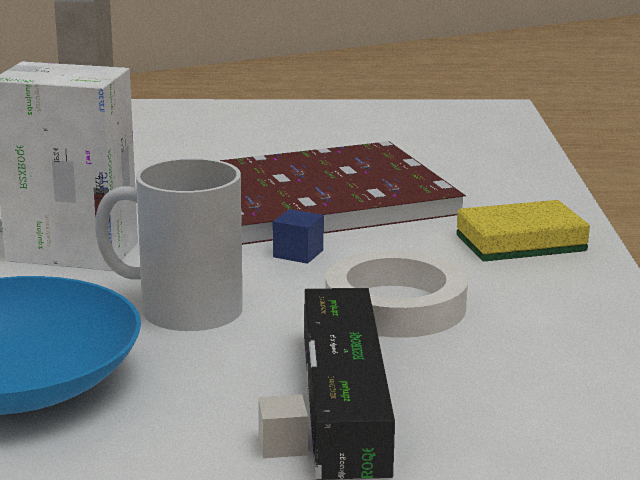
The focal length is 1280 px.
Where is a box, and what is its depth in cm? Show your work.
Position in the image: (65, 162)
Endpoints: (67, 64), (67, 266)
Span in the image = 266 - 64 = 202 px
True span ~ 16.4 cm
Distance = focal length * true span / span in the image = 1280 * 16.4 / 202 = 103.9 cm
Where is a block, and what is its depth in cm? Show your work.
Position in the image: (298, 236)
Endpoints: (273, 236), (323, 236)
Span in the image = 323 - 273 = 50 px
True span ~ 4.3 cm
Distance = focal length * true span / span in the image = 1280 * 4.3 / 50 = 110.1 cm
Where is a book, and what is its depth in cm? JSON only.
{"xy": [341, 189], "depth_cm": 117.0}
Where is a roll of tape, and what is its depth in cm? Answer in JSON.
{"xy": [406, 274], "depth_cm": 101.3}
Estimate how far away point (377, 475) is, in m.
0.758
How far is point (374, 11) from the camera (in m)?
4.874
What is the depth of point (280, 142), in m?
1.357
